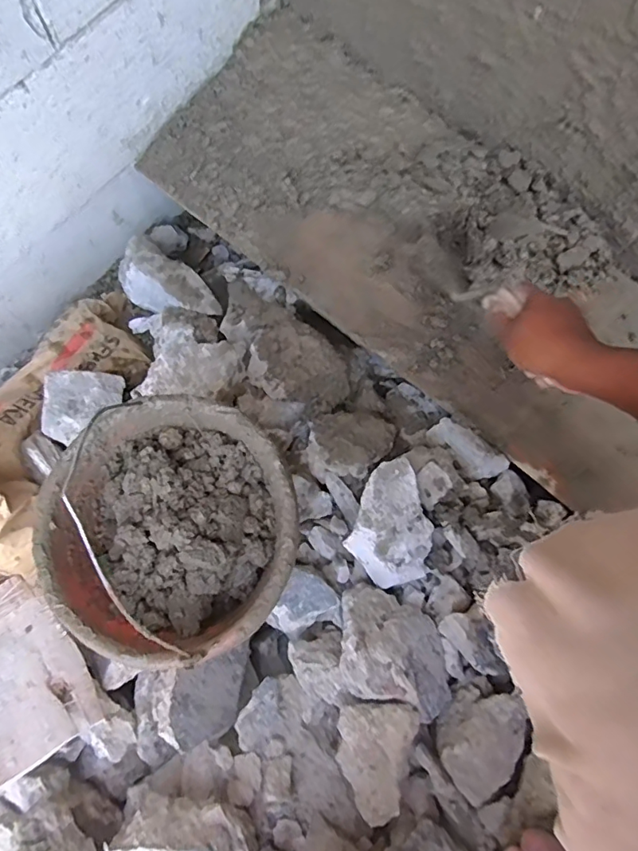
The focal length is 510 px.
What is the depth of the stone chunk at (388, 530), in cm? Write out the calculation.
Edge pixels: (387, 461), (387, 589)
Physical span ≈ 14.3 cm
Span in the image = 589 - 461 = 128 px
Distance = focal length × physical span / span in the image = 510 × 14.3 / 128 = 57.0 cm
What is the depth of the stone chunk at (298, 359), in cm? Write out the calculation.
Edge pixels: (246, 370), (348, 370)
Physical span ≈ 13.9 cm
Span in the image = 348 - 246 = 102 px
Distance = focal length × physical span / span in the image = 510 × 13.9 / 102 = 69.5 cm
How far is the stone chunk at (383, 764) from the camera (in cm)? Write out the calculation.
Edge pixels: (401, 703), (372, 827)
Physical span ≈ 12.6 cm
Span in the image = √((401 - 372)² + (827 - 703)²) = 127 px
Distance = focal length × physical span / span in the image = 510 × 12.6 / 127 = 50.6 cm
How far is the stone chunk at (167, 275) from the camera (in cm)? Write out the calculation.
Edge pixels: (127, 245), (222, 314)
Physical span ≈ 18.6 cm
Span in the image = √((222 - 127)² + (314 - 245)²) = 117 px
Distance = focal length × physical span / span in the image = 510 × 18.6 / 117 = 81.1 cm
